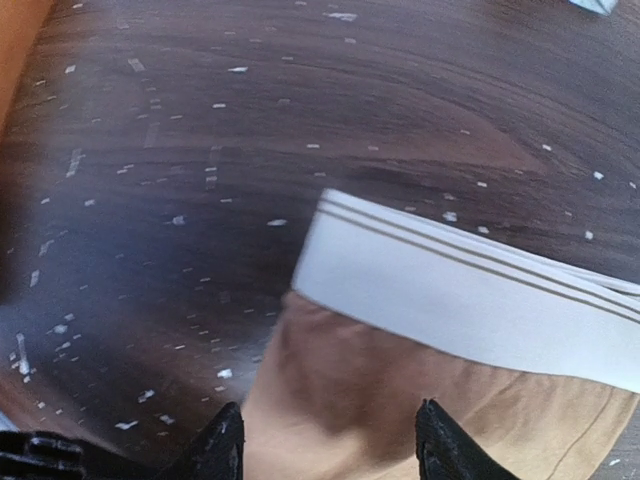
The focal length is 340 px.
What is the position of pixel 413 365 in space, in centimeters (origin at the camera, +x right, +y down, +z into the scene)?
(3.3, 4.7, 11.7)

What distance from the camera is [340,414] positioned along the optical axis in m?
0.12

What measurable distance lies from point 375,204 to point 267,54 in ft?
0.26

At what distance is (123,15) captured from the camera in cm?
14.1

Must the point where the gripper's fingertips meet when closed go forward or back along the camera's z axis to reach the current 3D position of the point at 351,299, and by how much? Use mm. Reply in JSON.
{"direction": "forward", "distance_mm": 32}

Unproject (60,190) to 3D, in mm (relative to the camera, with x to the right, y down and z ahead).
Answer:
(-148, -26, 150)

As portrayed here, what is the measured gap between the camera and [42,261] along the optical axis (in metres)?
0.15

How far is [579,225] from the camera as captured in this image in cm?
11.1

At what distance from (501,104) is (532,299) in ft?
0.26

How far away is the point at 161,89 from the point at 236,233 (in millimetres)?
80

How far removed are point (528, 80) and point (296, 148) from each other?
0.10m

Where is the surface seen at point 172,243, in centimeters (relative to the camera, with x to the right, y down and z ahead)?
(-6.6, 0.3, 13.8)

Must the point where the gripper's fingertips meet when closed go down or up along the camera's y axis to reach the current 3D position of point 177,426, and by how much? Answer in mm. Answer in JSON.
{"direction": "down", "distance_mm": 41}

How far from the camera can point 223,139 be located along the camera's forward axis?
0.13m

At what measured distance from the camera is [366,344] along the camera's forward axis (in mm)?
121

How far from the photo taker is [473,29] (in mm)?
115

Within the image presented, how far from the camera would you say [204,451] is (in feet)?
0.21

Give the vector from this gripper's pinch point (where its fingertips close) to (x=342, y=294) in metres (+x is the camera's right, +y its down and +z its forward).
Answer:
(0.005, -0.034, 0.033)

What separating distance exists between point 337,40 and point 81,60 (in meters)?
0.15

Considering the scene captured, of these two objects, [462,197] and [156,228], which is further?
[156,228]

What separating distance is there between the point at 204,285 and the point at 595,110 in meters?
0.19

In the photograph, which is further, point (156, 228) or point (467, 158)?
point (156, 228)

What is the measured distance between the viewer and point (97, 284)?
0.481ft

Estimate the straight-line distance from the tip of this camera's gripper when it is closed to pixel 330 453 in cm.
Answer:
4.3
